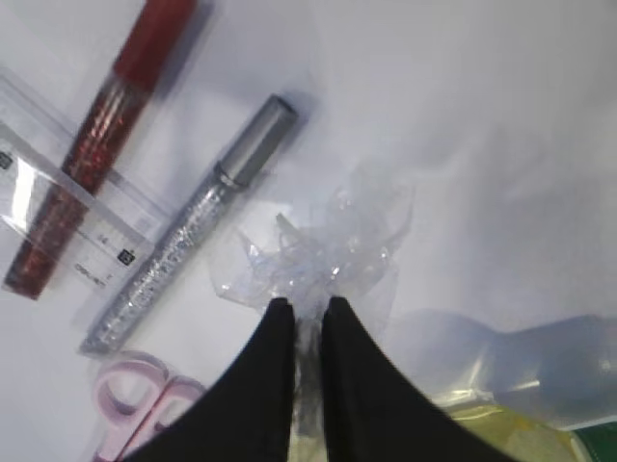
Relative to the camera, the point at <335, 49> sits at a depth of 15.4 centimetres.
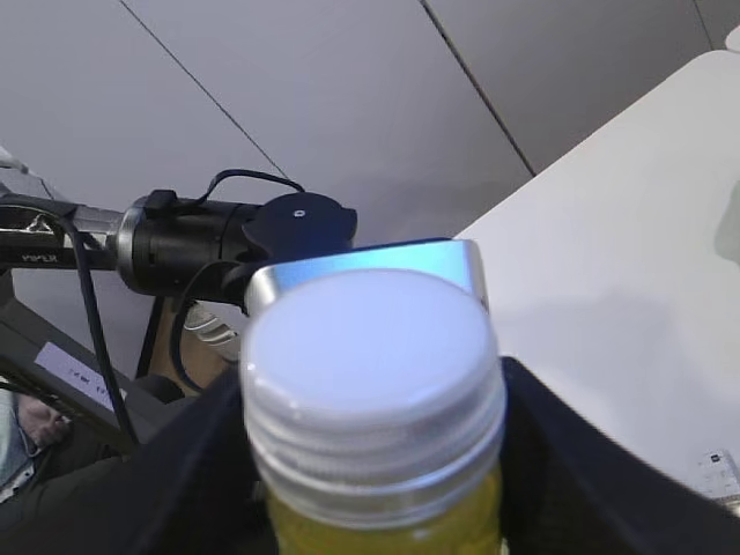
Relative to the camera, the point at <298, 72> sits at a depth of 105.5 centimetres.
